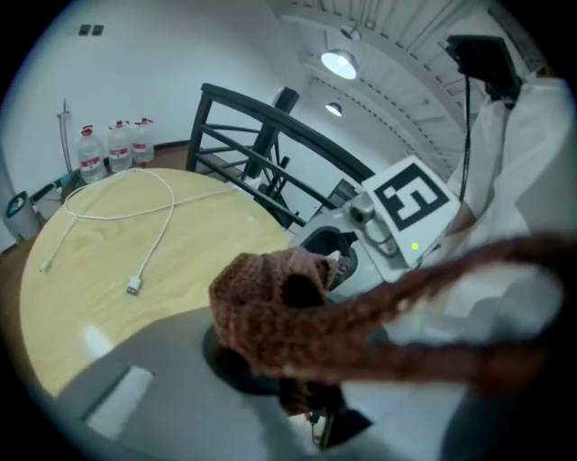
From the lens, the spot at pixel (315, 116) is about 352 centimeters away.
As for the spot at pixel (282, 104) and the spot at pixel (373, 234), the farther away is the spot at pixel (282, 104).
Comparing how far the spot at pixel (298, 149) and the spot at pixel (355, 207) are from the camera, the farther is the spot at pixel (298, 149).
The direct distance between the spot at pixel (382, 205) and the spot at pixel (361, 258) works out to 5 centimeters.
